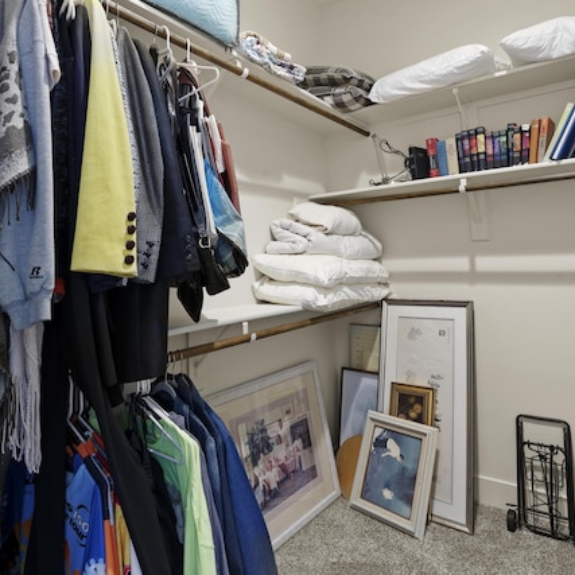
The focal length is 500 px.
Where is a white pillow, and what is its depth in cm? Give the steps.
Pixel: (318, 294)
Endpoints: (253, 292), (387, 296)
Span in pixels = √((387 - 253)² + (296 - 292)²) = 134 px
Physical span ≈ 59.9 cm
Distance = focal length · physical span / span in pixels = 500 · 59.9 / 134 = 223.5 cm
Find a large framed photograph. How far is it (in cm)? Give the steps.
Pixel: (451, 380)
Endpoints: (419, 302), (467, 531)
Span in pixels = √((467 - 419)² + (531 - 302)²) = 234 px
Physical span ≈ 115.1 cm
Distance = focal length · physical span / span in pixels = 500 · 115.1 / 234 = 245.9 cm
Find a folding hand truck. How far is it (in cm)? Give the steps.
Pixel: (546, 485)
Endpoints: (535, 416), (555, 537)
Span in pixels = √((555 - 535)² + (537 - 416)²) = 123 px
Physical span ≈ 55.8 cm
Distance = focal length · physical span / span in pixels = 500 · 55.8 / 123 = 226.8 cm
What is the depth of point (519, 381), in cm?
239.6
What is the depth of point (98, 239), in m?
1.231
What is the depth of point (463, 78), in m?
2.201
